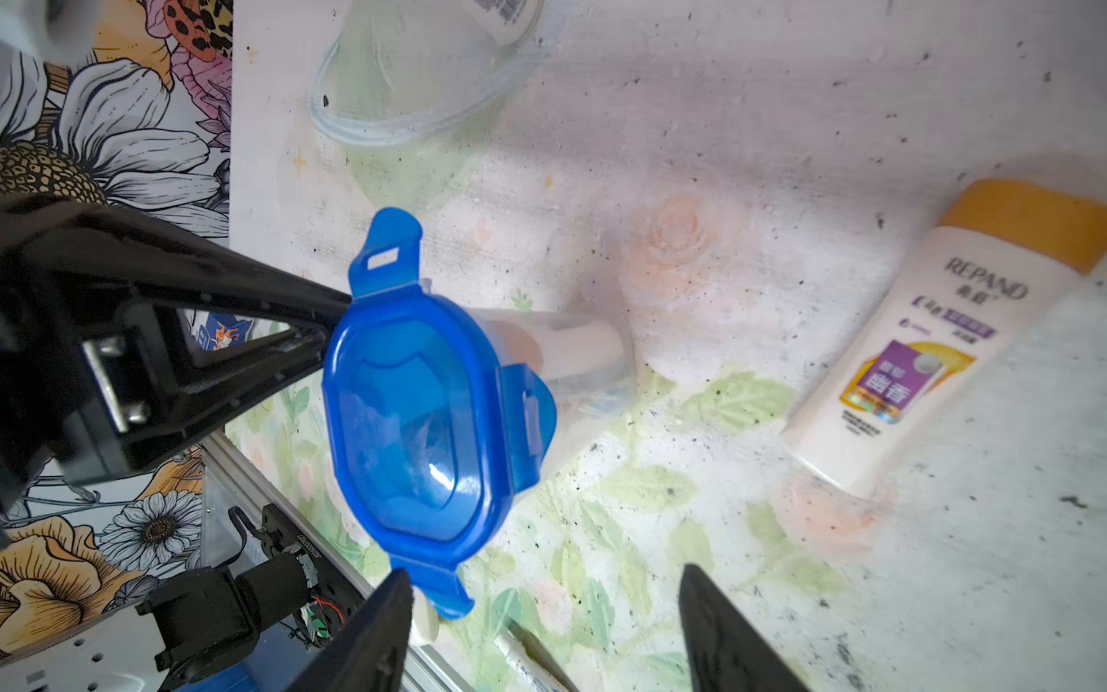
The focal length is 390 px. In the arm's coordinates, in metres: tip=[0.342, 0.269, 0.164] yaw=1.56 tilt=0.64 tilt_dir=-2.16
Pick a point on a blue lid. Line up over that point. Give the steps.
Blue lid: pixel (444, 421)
Going straight down, the gripper lands at: (684, 426)
Offset right in the picture ~ -0.035 m
Offset up in the picture ~ 0.032 m
Picture right, in the arm's axes = (cos(yaw), sin(yaw)) = (cos(1.56), sin(1.56)) = (0.011, 1.000)
Picture up, in the arm's axes = (-sin(yaw), cos(yaw)) = (-1.000, 0.011)
Move = offset right * picture right + offset up * picture up = -0.035 * (0.011, 1.000) + 0.032 * (-1.000, 0.011) = (-0.032, -0.035) m
New position = tip + move = (0.342, 0.269) + (-0.032, -0.035) = (0.310, 0.234) m
Distance to move = sqrt((-0.032)**2 + (-0.035)**2) = 0.047 m
Lined up already (within 0.02 m)? 0.047 >= 0.02, so no
